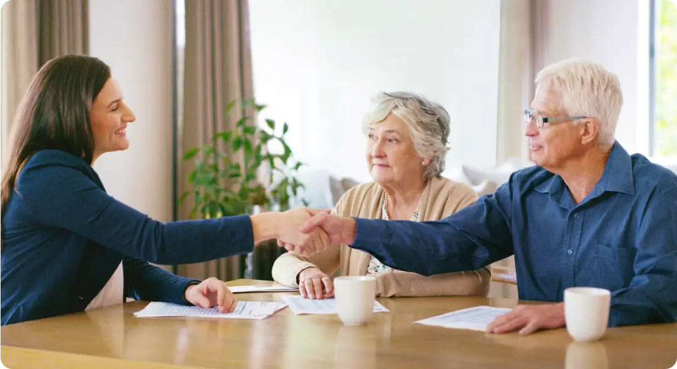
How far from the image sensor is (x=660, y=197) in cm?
158

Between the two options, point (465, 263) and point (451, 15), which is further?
point (451, 15)

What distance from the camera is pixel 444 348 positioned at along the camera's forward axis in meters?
1.17

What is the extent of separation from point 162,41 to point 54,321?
3.76 meters

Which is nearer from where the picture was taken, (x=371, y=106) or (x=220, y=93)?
(x=371, y=106)

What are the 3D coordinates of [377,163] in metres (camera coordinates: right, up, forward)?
(0.13, 0.07, 2.29)

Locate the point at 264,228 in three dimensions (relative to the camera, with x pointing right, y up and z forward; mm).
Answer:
(-168, -99, 1601)

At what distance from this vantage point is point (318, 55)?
5.39m

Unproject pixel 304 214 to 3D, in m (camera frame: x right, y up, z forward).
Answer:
(-0.09, -0.08, 1.81)

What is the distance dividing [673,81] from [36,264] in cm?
505

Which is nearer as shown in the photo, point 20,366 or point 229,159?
point 20,366

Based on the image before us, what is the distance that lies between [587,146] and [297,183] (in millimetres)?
2928

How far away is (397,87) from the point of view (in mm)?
5453

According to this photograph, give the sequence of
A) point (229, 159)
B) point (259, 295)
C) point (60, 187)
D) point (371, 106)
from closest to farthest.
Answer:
point (60, 187), point (259, 295), point (371, 106), point (229, 159)

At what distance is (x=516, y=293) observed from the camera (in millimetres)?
2828

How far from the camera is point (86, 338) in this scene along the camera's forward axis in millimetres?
1275

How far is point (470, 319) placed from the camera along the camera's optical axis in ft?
4.68

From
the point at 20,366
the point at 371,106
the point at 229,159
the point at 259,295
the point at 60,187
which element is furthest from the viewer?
the point at 229,159

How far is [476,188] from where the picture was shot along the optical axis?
3965 millimetres

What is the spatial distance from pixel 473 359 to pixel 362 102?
435 centimetres

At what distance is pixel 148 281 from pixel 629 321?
1.11 m

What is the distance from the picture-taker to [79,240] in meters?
1.55

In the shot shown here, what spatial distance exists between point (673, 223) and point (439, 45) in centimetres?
407
